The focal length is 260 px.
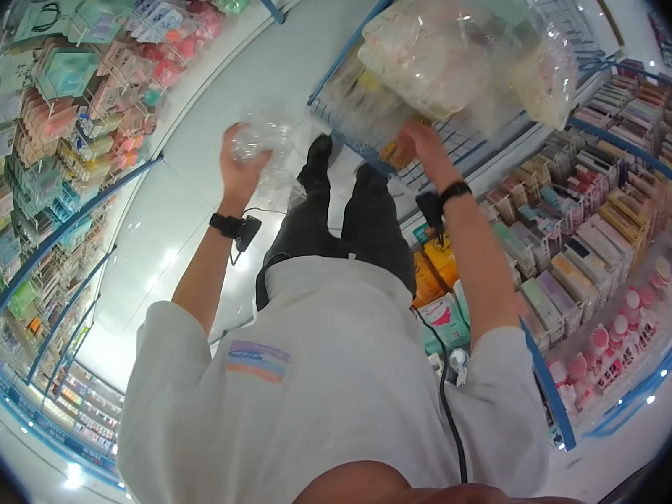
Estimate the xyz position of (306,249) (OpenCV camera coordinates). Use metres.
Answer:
(-0.077, -0.007, 0.669)

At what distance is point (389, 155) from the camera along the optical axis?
72.9 cm

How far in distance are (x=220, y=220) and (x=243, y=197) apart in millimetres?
60

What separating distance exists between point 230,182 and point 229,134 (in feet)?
0.28

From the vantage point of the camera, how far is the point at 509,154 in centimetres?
118.2

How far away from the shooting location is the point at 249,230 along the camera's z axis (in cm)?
47.2

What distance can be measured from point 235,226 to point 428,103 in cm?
48.8

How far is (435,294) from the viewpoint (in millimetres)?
1257

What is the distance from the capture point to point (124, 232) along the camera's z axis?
1.80 meters

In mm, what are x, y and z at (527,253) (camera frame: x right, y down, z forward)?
(820, 21, 885)

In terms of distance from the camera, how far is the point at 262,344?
0.871ft

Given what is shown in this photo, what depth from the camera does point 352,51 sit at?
0.52 meters

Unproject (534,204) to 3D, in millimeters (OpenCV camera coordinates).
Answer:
(1122, -244, 1116)

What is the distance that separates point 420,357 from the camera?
0.28 m

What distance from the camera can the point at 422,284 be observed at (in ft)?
4.06

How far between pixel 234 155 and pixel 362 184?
2.288 ft
